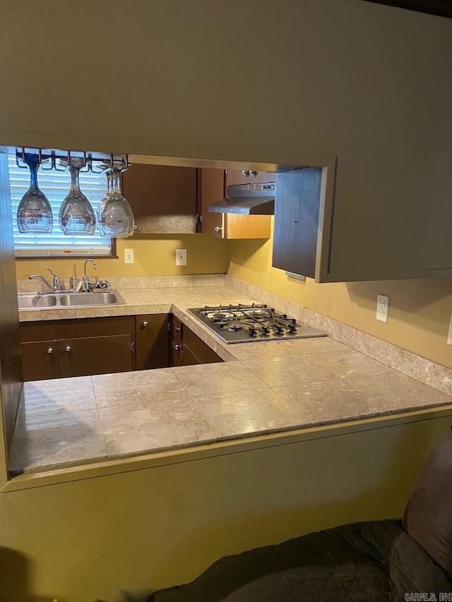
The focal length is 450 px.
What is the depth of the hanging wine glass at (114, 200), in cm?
137.7
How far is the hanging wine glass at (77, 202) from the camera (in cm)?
129.3
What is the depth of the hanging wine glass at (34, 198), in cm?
120.8
